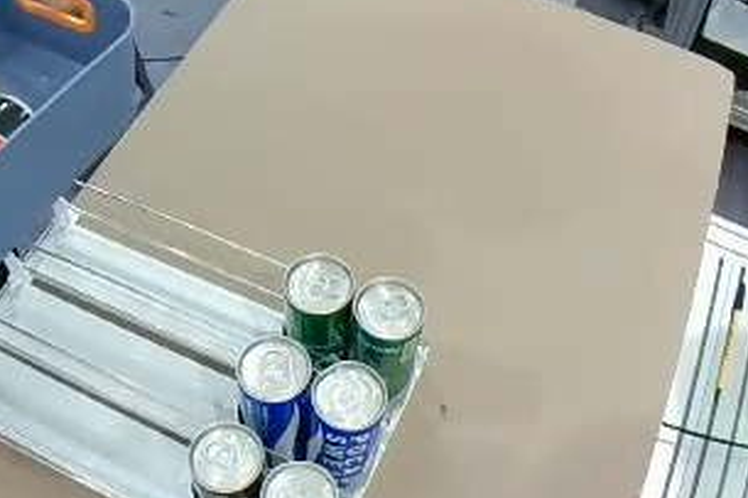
the blue-and-white can near (275, 366) depth value = 603 mm
the green can near (391, 310) aperture needed = 45 mm
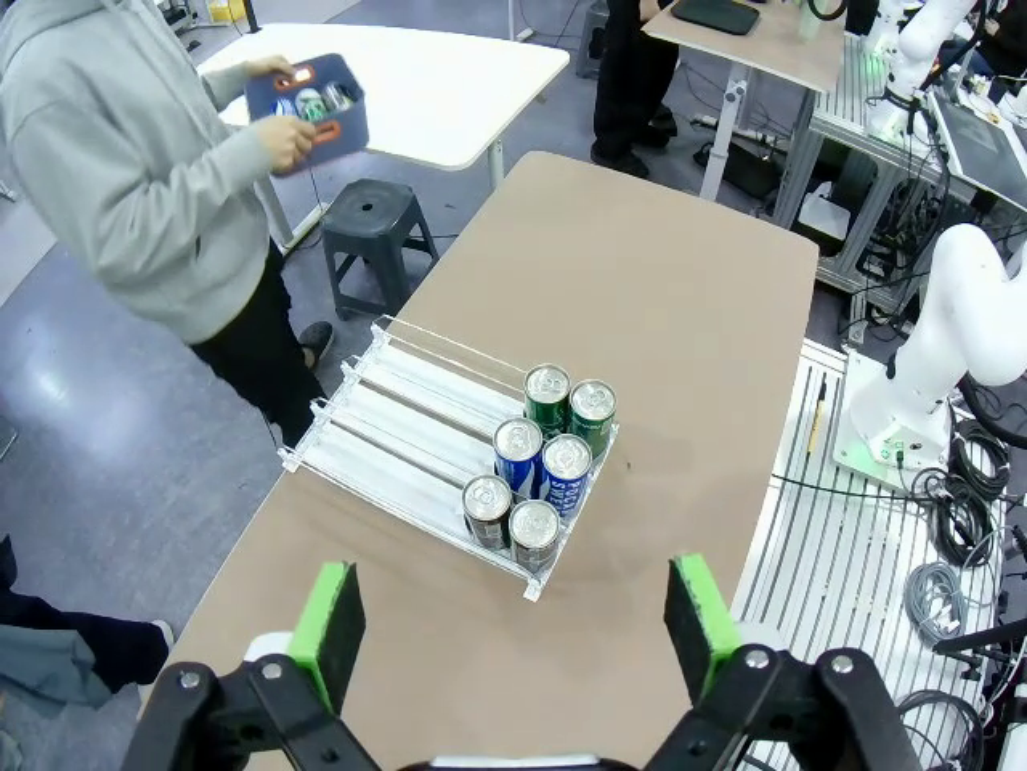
the green can near (594, 400) depth value = 624 mm
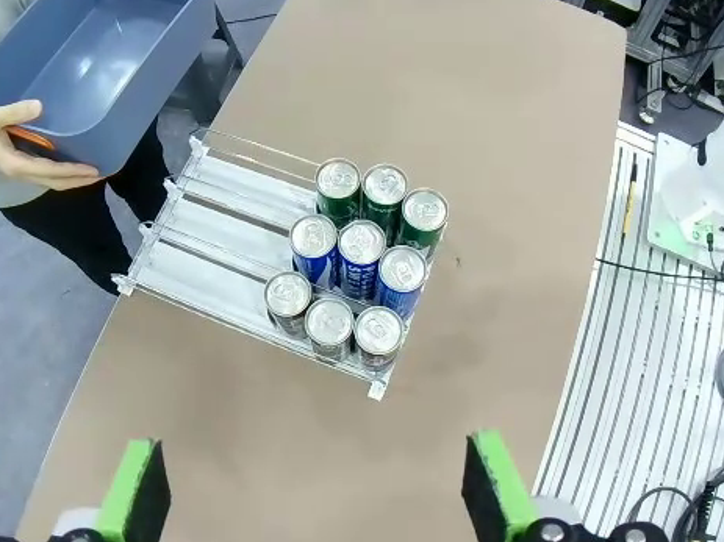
the blue bin near (107, 41) depth value = 645 mm
